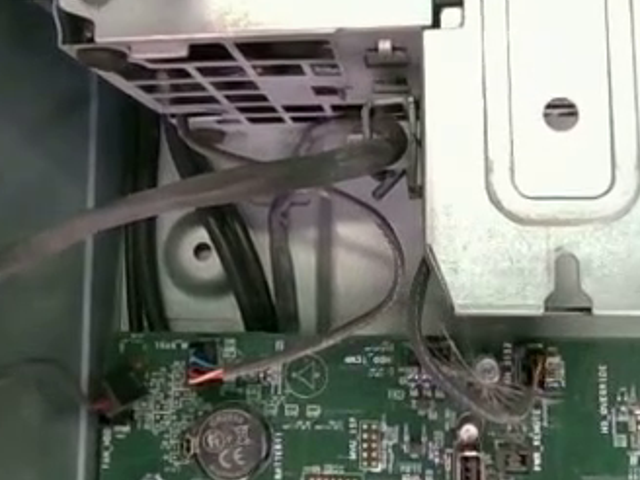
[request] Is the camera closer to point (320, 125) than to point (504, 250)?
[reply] no
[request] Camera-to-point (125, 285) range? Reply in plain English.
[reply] I'd estimate 23.6 cm.
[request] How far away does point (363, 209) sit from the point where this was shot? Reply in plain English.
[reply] I'd say 23.1 cm.
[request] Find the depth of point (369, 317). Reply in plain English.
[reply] About 21.8 cm.
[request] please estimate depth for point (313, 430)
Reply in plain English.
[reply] 21.7 cm, roughly.
